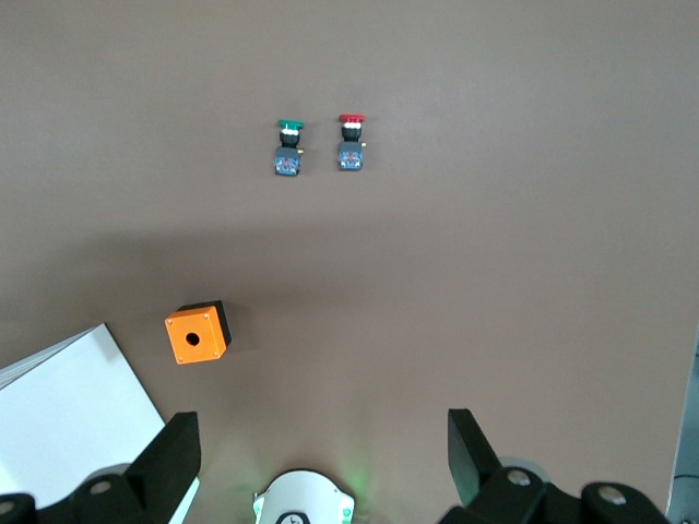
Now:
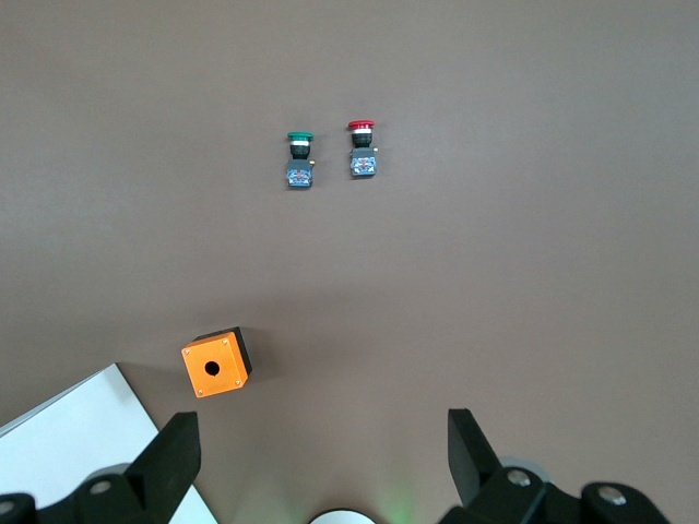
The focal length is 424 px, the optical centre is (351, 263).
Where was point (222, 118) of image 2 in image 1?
[215, 98]
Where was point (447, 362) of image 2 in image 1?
[413, 351]
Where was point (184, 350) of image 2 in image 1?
[167, 321]
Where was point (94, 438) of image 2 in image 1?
[81, 393]
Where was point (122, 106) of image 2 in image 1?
[117, 76]
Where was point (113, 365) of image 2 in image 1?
[101, 325]
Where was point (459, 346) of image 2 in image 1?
[426, 337]
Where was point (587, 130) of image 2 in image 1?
[575, 143]
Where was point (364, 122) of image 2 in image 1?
[354, 117]
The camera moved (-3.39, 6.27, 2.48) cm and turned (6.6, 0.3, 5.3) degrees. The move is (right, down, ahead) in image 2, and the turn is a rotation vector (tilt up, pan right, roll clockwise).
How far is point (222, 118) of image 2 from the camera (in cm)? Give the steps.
In image 1: (215, 98)
Lens distortion: small
Corrected for the turn = (215, 98) rotated by (-6.6, -0.3, -5.3) degrees = (205, 164)
Parallax in y = 164 - 118 = 46 px
Pixels from centre = 164 - 263 = -99 px
Depth = (focal length · move down - pixels from centre · move ahead) / parallax = (424 · 6.27 - (-99) · 2.48) / 46 = (2658.48 - (-245.52)) / 46 = 2904 / 46 = 63.1 cm
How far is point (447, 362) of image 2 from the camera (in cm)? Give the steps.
In image 1: (413, 351)
Lens distortion: small
Corrected for the turn = (413, 351) rotated by (-6.6, -0.3, -5.3) degrees = (423, 397)
Parallax in y = 397 - 362 = 35 px
Pixels from centre = 397 - 263 = 134 px
Depth = (focal length · move down - pixels from centre · move ahead) / parallax = (424 · 6.27 - 134 · 2.48) / 35 = (2658.48 - 332.32) / 35 = 2326.16 / 35 = 66.5 cm
